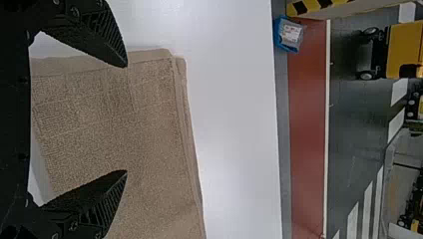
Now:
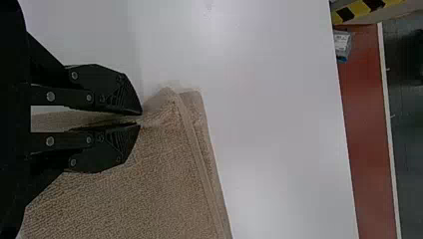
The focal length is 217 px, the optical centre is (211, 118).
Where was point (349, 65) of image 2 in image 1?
[299, 56]
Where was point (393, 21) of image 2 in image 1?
[339, 20]
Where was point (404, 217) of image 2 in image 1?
[330, 191]
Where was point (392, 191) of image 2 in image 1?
[324, 170]
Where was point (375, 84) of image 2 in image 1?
[320, 76]
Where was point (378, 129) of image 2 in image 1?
[318, 117]
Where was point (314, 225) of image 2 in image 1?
[242, 193]
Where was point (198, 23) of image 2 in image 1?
[136, 0]
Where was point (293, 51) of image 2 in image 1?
[232, 38]
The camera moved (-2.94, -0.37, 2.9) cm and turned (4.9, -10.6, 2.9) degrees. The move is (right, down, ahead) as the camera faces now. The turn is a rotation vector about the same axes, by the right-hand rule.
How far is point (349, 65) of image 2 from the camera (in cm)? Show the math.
Same point in image 1: (299, 56)
Lens distortion: small
Without the rotation = (299, 56) rotated by (-4.9, 10.6, -2.9) degrees = (344, 65)
Disparity in x = 344 − 349 = -5 px, too small to triangulate
Depth ≈ 199.7 cm
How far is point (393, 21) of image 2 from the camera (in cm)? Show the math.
Same point in image 1: (339, 20)
Lens distortion: small
Without the rotation = (339, 20) rotated by (-4.9, 10.6, -2.9) degrees = (388, 22)
Disparity in x = 388 − 393 = -5 px, too small to triangulate
Depth ≈ 245.9 cm
